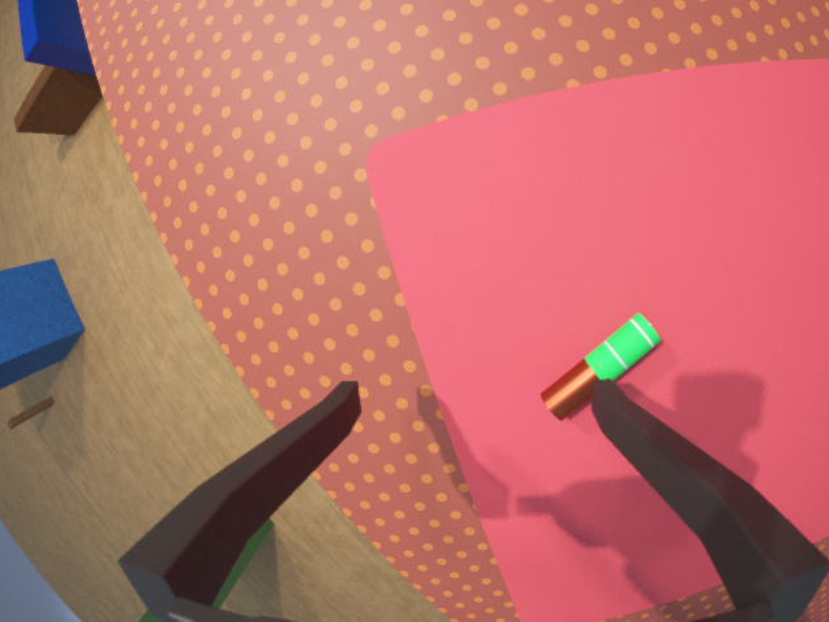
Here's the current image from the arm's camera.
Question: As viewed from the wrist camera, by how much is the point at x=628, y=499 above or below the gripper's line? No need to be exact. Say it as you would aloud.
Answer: Ninety-five millimetres down

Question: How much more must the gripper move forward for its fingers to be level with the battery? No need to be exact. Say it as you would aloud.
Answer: Thirty-one millimetres

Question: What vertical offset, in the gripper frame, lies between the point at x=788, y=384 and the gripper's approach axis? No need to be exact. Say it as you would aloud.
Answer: Twenty-one millimetres down

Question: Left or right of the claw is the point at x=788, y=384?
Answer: Right

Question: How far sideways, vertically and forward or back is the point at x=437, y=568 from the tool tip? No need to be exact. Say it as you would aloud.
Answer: Twenty-eight millimetres left / one hundred fifty-eight millimetres down / forty-eight millimetres forward

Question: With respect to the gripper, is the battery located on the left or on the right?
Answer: Right

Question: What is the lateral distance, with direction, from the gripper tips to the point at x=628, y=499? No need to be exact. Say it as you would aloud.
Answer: Ninety-three millimetres right

